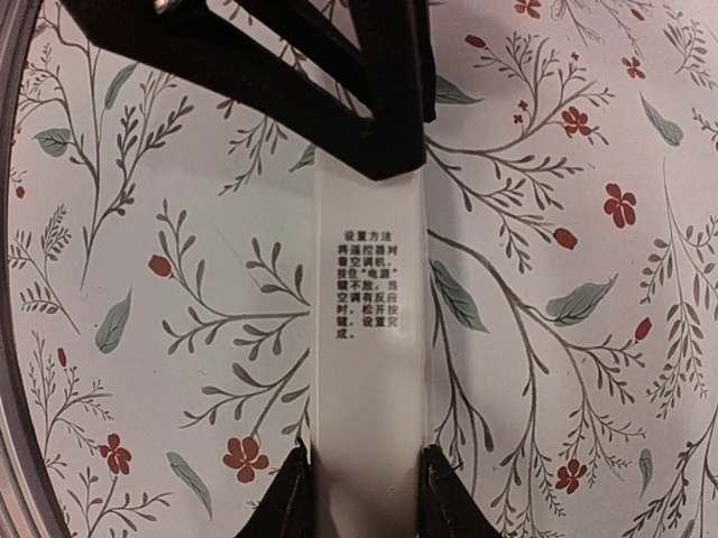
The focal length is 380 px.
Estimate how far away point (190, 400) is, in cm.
12.6
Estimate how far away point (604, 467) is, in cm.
11.4
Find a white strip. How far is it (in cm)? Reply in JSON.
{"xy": [370, 409], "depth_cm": 8.9}
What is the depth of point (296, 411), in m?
0.123
